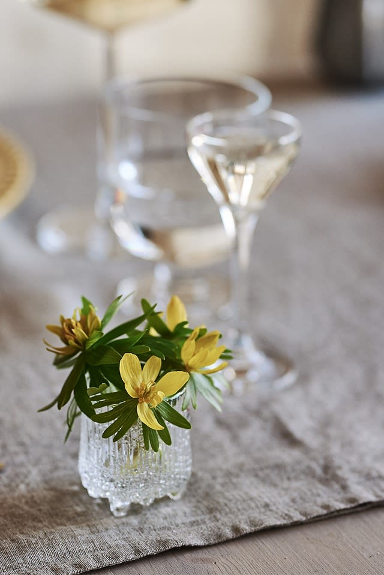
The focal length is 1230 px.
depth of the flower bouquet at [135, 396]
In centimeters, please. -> Looks like 52.1 cm.
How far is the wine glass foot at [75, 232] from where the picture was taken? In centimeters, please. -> It's roughly 83.4 cm from the lens.
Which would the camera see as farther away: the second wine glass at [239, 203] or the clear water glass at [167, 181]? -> the clear water glass
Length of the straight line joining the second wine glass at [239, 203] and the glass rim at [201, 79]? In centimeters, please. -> ~13.7 cm
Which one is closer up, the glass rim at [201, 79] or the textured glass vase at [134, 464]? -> The textured glass vase, I think.
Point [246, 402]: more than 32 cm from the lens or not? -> yes
